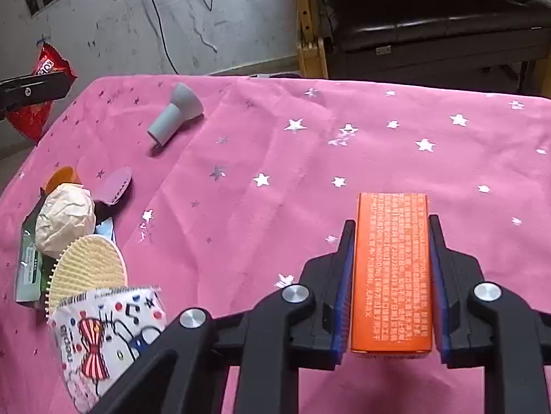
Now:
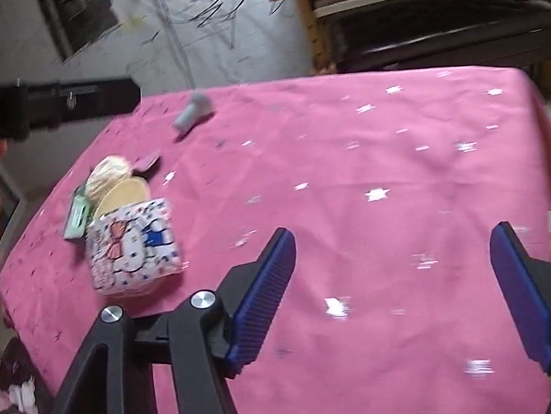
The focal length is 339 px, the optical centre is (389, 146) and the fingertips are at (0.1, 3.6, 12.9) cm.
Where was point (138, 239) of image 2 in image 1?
[125, 356]
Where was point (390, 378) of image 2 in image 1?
out of view
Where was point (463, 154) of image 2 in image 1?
out of view
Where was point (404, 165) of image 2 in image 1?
[494, 245]
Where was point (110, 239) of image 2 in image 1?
[83, 343]
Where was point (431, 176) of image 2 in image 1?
[531, 264]
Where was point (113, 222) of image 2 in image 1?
[83, 318]
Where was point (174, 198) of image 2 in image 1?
[159, 260]
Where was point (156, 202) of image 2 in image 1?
[142, 295]
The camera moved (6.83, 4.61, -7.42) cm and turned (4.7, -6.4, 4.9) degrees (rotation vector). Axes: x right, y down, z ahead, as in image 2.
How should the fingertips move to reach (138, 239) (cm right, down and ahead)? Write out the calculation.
Same point in image 1: (125, 356)
Lens distortion: too large to triangulate
Depth by eye ≈ 16.8 cm
Right of the camera ≈ -16.2 cm
Down from the camera ≈ 6.0 cm
Offset = (right, down, depth) - fingertips = (-16.2, 6.0, 16.8) - (0.1, 3.6, 12.9) = (-16.3, 2.4, 3.9) cm
Is that point where the fingertips would close? no
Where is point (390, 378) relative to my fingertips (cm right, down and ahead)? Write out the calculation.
Same point in image 1: out of view, so can't triangulate
Depth by eye ≈ 12.2 cm
Right of the camera ≈ 0.0 cm
Down from the camera ≈ 10.1 cm
Offset = (right, down, depth) - fingertips = (0.0, 10.1, 12.2) - (0.1, 3.6, 12.9) = (-0.1, 6.5, -0.7) cm
Is that point where the fingertips would close? no
